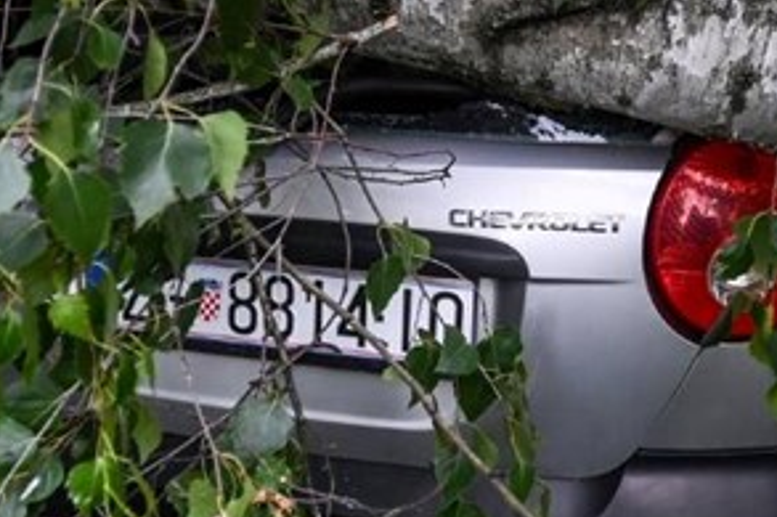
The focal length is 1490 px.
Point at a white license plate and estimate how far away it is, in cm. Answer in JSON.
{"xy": [319, 308], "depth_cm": 177.8}
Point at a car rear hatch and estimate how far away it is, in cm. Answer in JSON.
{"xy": [476, 279], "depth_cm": 187.9}
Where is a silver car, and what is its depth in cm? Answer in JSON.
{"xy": [587, 340], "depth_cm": 189.3}
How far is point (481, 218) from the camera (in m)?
1.866
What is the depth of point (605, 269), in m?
1.878
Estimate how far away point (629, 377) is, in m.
1.911
